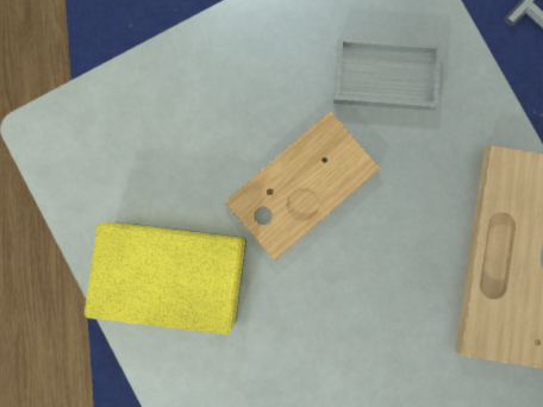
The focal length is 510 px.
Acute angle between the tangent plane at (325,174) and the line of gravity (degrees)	90
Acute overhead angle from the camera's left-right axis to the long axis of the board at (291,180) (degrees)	41
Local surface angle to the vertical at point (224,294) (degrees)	90
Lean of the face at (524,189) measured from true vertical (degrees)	90
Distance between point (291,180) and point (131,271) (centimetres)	14
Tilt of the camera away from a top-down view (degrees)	4
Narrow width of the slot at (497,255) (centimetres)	2
